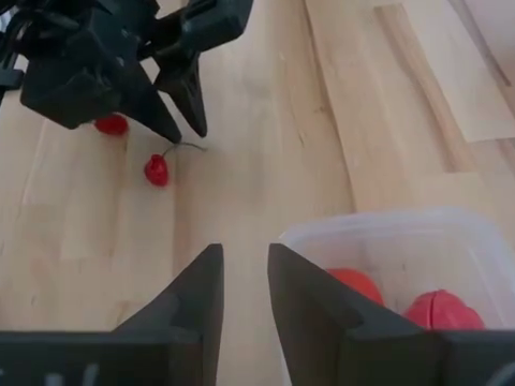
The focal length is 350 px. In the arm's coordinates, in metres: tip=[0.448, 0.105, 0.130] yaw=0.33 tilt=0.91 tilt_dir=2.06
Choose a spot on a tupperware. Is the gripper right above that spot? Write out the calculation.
Tupperware: at (477, 238)
Going straight down, the gripper lands at: (274, 330)
Offset right in the picture ≈ 0.140 m
Offset up in the picture ≈ 0.055 m
Picture right, in the arm's axes = (cos(yaw), sin(yaw)) = (cos(0.33), sin(0.33)) = (0.946, 0.324)
Picture up, in the arm's axes = (-sin(yaw), cos(yaw)) = (-0.324, 0.946)
Move = offset right × picture right + offset up × picture up = 0.140 × (0.946, 0.324) + 0.055 × (-0.324, 0.946) = (0.115, 0.097) m
New position = tip + move = (0.448, 0.105) + (0.115, 0.097) = (0.563, 0.202) m
Length of the move = √(0.115² + 0.097²) = 0.150 m
Lined up (within 0.02 m)? 0.150 ≥ 0.02, so no
